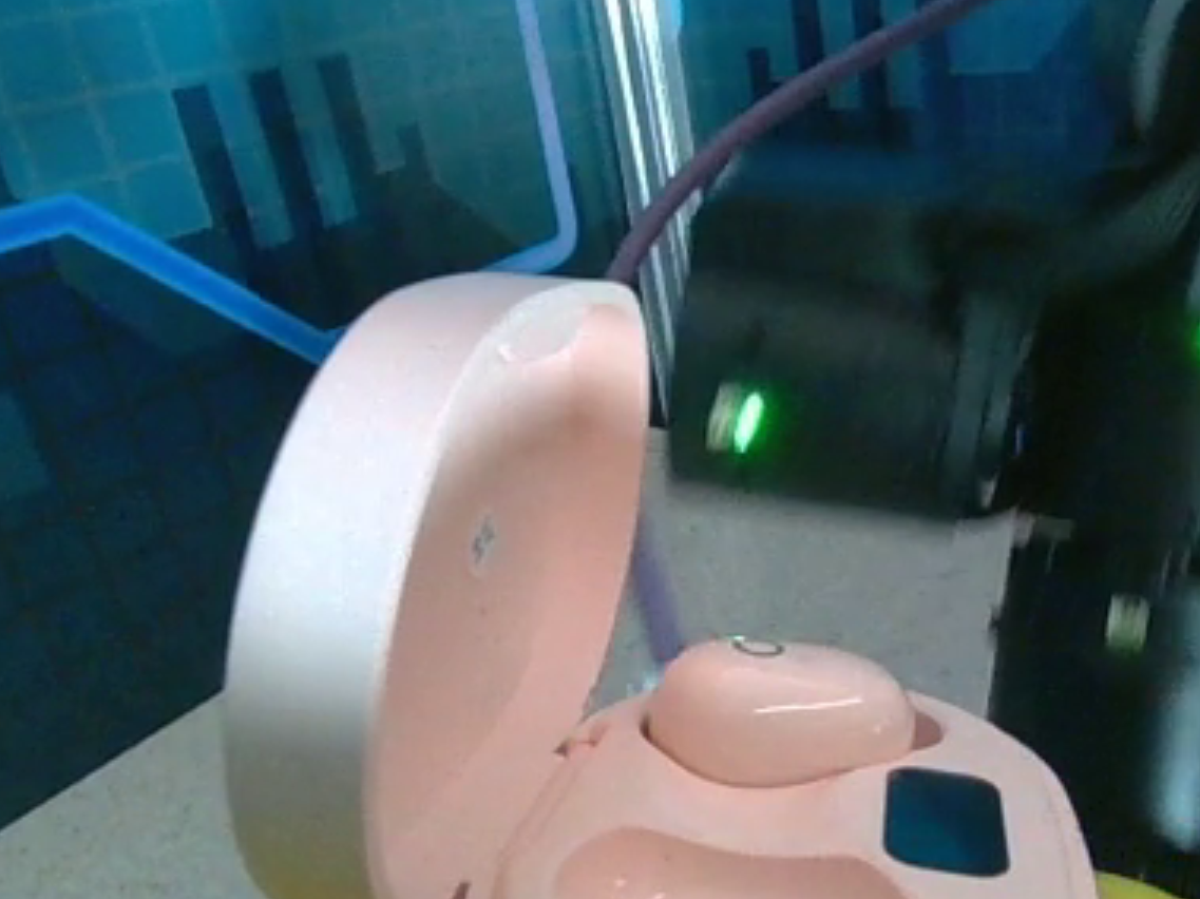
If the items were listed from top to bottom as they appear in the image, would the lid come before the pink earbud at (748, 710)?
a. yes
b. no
a
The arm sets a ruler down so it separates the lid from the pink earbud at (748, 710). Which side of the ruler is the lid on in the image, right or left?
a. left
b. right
a
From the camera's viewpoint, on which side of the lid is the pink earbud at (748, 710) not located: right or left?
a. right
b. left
b
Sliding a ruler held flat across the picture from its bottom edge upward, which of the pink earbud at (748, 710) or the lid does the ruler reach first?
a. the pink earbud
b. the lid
a
